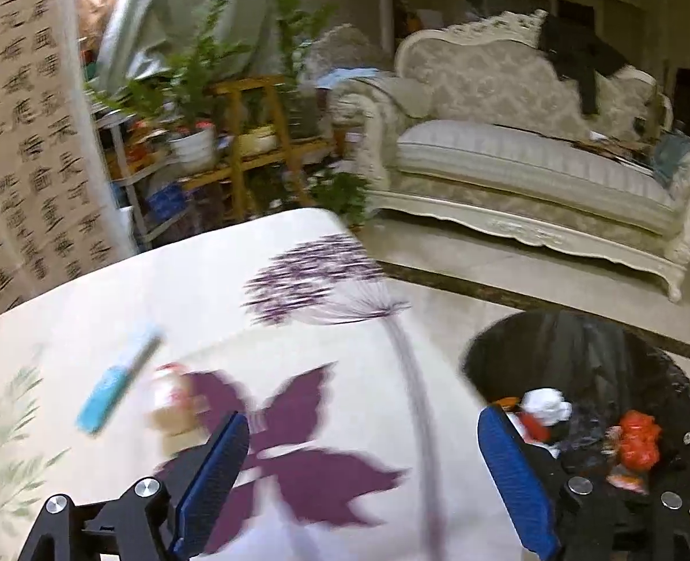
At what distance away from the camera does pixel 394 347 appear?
0.214 m

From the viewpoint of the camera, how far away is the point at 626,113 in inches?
51.02

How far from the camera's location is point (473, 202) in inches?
56.00

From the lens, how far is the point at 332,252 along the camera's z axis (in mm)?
310

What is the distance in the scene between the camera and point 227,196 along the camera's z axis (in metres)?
1.300

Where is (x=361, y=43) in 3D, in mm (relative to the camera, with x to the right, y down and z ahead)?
(143, -2607, 3235)

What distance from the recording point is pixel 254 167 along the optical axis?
1215 millimetres

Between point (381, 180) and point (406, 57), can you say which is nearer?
point (381, 180)

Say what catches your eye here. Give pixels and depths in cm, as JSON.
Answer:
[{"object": "bin", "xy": [588, 351], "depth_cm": 32.3}, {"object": "light blue flat packet", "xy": [119, 388], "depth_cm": 19.6}, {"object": "flowered tablecloth", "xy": [70, 316], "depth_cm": 27.8}]

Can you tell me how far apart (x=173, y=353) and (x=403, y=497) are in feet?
0.590

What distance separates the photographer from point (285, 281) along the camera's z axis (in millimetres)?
283

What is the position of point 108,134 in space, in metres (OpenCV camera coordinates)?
(-0.821, -0.533, 0.953)

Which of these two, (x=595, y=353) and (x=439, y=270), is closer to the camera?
(x=595, y=353)

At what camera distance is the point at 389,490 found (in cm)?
14.0

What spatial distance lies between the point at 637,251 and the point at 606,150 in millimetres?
468

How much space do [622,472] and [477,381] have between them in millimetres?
184

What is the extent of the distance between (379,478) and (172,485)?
0.105 m
